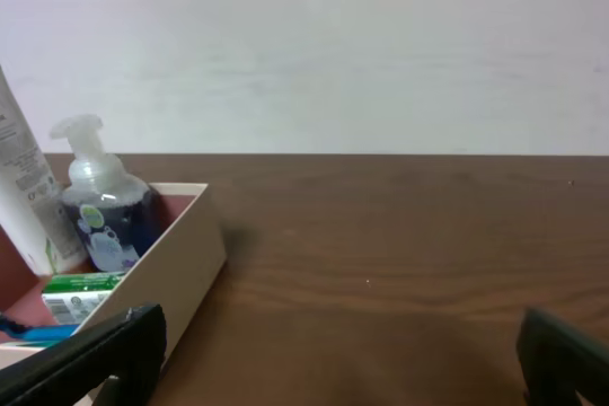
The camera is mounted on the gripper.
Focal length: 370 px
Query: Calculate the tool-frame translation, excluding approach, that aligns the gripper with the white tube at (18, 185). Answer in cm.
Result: 27.0 cm left, 4.4 cm down
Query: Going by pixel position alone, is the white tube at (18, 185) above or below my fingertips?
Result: above
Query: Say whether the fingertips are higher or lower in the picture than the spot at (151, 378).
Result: higher
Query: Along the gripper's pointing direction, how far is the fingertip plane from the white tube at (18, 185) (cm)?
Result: 21.0 cm
